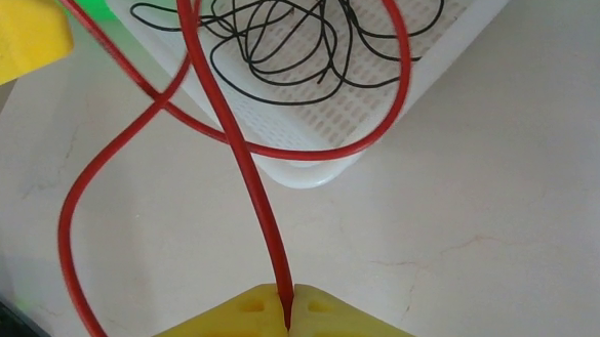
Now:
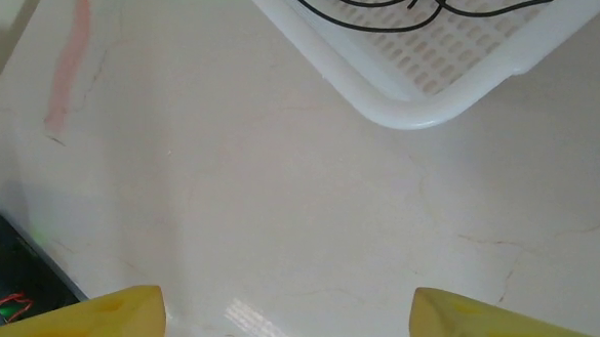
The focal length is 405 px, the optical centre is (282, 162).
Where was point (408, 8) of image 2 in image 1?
[318, 83]
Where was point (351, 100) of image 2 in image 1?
[265, 169]
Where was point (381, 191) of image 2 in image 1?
[311, 231]
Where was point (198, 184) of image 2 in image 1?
[164, 241]
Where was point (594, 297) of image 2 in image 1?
[471, 298]
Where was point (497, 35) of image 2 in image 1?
[385, 100]
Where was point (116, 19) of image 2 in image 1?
[83, 102]
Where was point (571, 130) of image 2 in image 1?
[444, 170]
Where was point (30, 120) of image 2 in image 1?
[9, 197]
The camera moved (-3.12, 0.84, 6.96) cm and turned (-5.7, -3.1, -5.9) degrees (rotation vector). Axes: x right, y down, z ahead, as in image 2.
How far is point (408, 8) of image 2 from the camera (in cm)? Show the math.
Match in image 1: (318, 83)
Lens distortion: small
Corrected for the turn = (318, 83) rotated by (5.7, 3.1, 5.9) degrees = (352, 45)
Parallax in x = 352 − 408 = -56 px
Pixels from centre = 352 − 282 = 70 px
Depth = (focal length × move right − pixels from centre × move ahead) / parallax = (405 × (-3.12) − 70 × 6.96) / (-56) = (-1263.6 − 487.2) / (-56) = -1750.8 / (-56) = 31.3 cm
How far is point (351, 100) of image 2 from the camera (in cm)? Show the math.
Match in image 1: (265, 169)
Lens distortion: small
Corrected for the turn = (265, 169) rotated by (5.7, 3.1, 5.9) degrees = (288, 128)
Parallax in x = 288 − 351 = -63 px
Pixels from centre = 288 − 282 = 6 px
Depth = (focal length × move right − pixels from centre × move ahead) / parallax = (405 × (-3.12) − 6 × 6.96) / (-63) = (-1263.6 − 41.76) / (-63) = -1305.36 / (-63) = 20.7 cm
